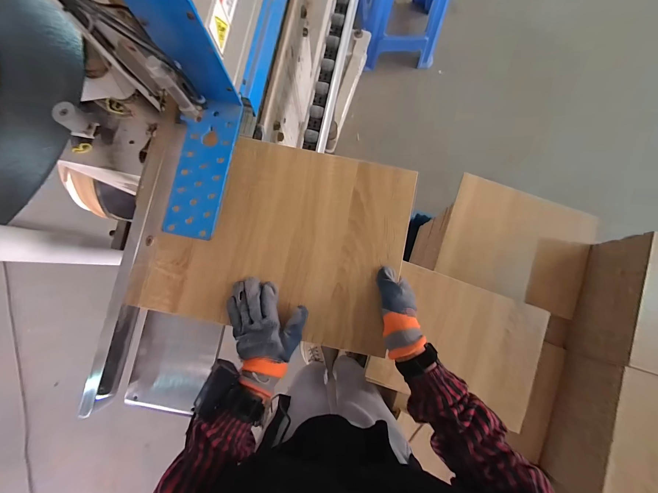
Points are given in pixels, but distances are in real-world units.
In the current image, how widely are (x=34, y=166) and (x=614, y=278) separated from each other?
133.8 cm

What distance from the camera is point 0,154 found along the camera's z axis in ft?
1.670

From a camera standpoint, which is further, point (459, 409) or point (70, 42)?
point (70, 42)

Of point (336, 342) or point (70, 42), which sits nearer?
point (336, 342)

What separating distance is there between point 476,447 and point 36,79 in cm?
95.7

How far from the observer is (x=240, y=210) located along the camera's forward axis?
0.500 meters

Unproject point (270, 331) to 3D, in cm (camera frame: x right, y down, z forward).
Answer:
(-9.1, 13.3, 43.3)

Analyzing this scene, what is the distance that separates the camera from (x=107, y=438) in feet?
4.003

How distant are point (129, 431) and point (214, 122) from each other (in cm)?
143.6

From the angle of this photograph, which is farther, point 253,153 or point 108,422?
point 108,422

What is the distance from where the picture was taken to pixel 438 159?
135.2cm

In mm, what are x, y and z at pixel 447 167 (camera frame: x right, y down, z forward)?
(566, -374, 1323)

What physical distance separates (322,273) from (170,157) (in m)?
0.326

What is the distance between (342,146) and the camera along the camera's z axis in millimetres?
1446

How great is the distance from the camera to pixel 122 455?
1222 millimetres

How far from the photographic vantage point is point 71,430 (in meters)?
1.213

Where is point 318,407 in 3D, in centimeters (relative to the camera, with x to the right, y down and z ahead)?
(-2.7, 42.5, 73.0)

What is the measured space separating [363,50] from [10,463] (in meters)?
2.143

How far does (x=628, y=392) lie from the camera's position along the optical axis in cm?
72.0

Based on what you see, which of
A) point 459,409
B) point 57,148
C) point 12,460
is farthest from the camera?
point 12,460

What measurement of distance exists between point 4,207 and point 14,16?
377 mm

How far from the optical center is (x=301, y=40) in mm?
662

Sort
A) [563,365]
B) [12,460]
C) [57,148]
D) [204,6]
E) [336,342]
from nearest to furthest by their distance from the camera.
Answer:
[204,6]
[336,342]
[57,148]
[563,365]
[12,460]
